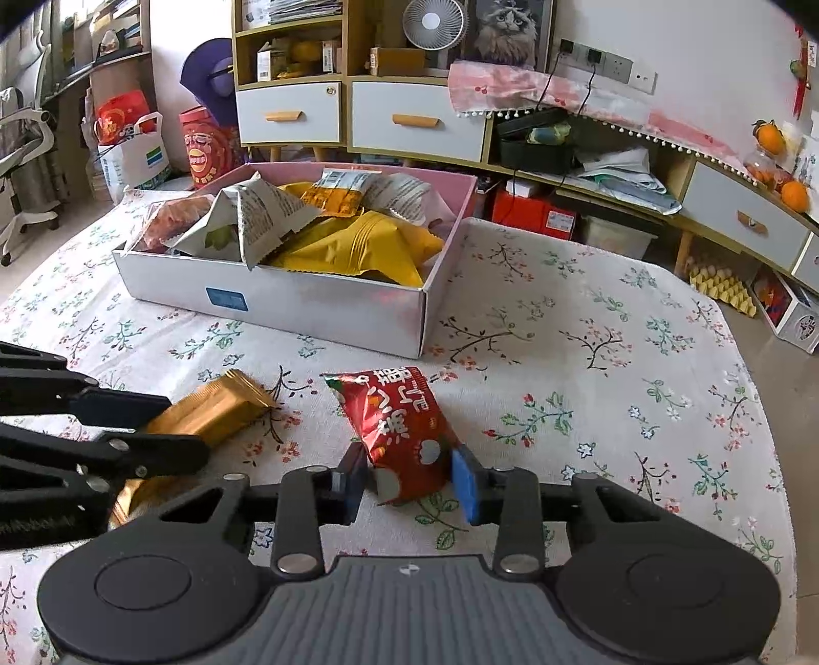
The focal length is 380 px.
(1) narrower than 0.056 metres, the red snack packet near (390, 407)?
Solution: Yes.
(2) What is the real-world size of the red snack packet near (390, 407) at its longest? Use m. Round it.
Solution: It measures roughly 0.05 metres.
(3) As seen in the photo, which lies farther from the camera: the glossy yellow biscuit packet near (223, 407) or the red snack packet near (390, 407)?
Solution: The glossy yellow biscuit packet.
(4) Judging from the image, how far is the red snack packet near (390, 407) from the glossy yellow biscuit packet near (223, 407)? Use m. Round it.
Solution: Approximately 0.08 metres.
